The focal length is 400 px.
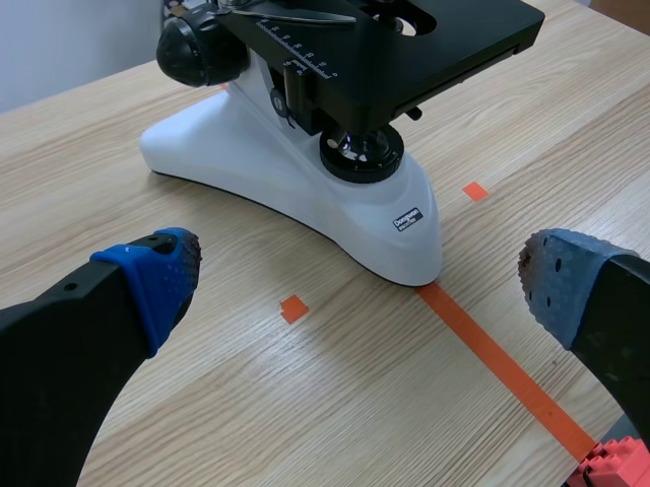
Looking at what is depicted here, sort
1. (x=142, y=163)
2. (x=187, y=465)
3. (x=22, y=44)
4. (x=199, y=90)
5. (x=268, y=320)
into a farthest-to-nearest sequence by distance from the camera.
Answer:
(x=22, y=44)
(x=199, y=90)
(x=142, y=163)
(x=268, y=320)
(x=187, y=465)

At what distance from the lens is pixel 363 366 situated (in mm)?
297

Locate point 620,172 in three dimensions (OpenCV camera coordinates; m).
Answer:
(0.302, -0.081, 0.409)

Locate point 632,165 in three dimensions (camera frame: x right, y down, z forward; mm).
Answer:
(319, -89, 415)

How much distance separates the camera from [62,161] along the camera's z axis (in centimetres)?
40.9

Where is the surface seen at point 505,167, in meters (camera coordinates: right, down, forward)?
(0.183, -0.086, 0.411)

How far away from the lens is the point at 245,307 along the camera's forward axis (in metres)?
0.321

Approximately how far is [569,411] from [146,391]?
302 mm

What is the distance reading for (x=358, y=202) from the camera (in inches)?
11.73

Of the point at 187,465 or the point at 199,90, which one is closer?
the point at 187,465

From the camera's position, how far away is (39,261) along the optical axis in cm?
34.2

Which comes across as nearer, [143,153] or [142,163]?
[143,153]

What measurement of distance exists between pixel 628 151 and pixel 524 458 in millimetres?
351

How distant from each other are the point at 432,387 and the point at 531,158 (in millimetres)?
274

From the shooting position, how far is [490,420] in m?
0.278

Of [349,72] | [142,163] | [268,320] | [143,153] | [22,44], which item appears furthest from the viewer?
[22,44]

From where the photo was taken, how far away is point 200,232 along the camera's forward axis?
0.361 m

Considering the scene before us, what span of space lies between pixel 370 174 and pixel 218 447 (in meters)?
0.217

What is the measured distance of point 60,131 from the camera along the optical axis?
0.435 meters

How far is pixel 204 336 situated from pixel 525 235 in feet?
0.961

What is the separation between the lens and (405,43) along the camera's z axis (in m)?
0.201

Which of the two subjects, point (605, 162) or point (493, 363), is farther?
point (605, 162)

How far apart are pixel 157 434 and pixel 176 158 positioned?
0.230 m
